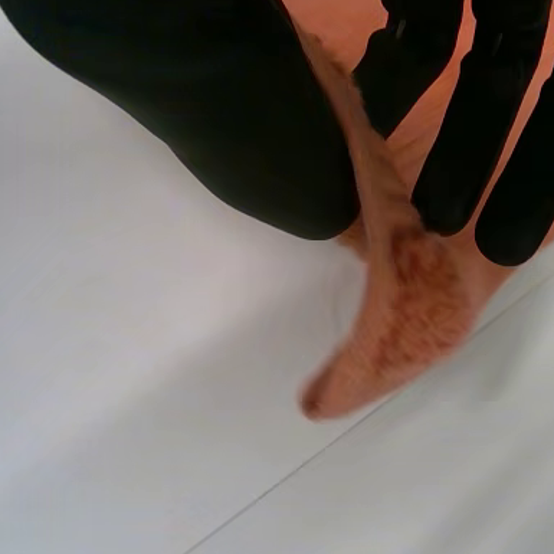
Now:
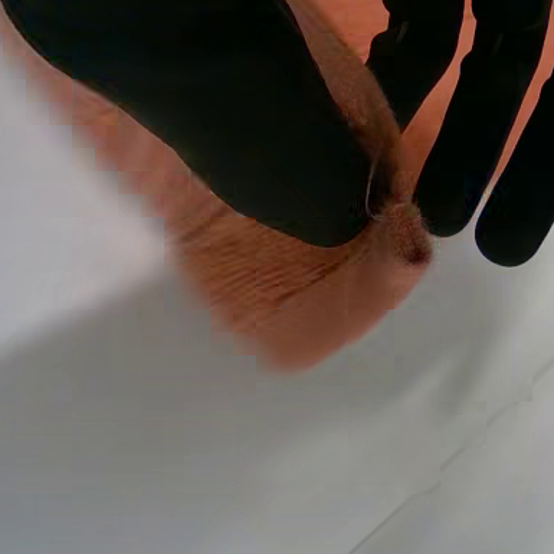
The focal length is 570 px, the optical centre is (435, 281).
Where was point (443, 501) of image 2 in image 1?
[544, 307]
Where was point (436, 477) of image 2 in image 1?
[538, 288]
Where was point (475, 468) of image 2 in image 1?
out of view
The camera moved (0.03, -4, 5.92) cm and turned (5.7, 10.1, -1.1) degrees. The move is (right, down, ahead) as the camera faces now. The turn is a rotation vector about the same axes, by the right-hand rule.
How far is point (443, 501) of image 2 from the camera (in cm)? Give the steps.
Same point in image 1: (544, 307)
Lens distortion: small
With the camera's turn undone = (544, 307) rotated by (-5.7, -10.1, 1.1) degrees = (442, 365)
Disparity in y = 365 − 501 = -136 px
Pixels from centre = 365 − 281 = 84 px
Depth = (focal length × move down − pixels from centre × move ahead) ÷ disparity = (570 × (-4) − 84 × 5.92) ÷ (-136) = (-2280 − 497.28) ÷ (-136) = -2777.28 ÷ (-136) = 20.4 cm
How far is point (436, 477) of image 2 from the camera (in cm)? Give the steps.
Same point in image 1: (538, 288)
Lens distortion: small
With the camera's turn undone = (538, 288) rotated by (-5.7, -10.1, 1.1) degrees = (436, 346)
Disparity in y = 346 − 477 = -131 px
Pixels from centre = 346 − 281 = 65 px
Depth = (focal length × move down − pixels from centre × move ahead) ÷ disparity = (570 × (-4) − 65 × 5.92) ÷ (-131) = (-2280 − 384.8) ÷ (-131) = -2664.8 ÷ (-131) = 20.3 cm
